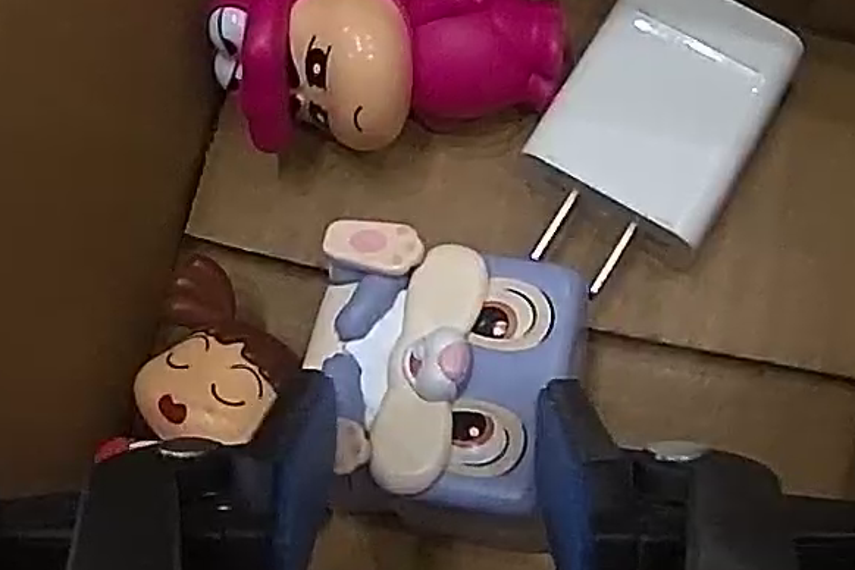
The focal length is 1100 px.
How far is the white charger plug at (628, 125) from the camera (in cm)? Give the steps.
Actual size ~ 3.7 cm
Edge pixels: (562, 88), (732, 185)
Size in the image = sqrt((732 - 562)**2 + (185 - 88)**2) = 196 px
Depth = focal length * actual size / size in the image = 1100 * 3.7 / 196 = 20.8 cm
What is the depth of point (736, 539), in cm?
8.0
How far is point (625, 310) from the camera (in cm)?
21.2
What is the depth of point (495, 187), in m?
0.220
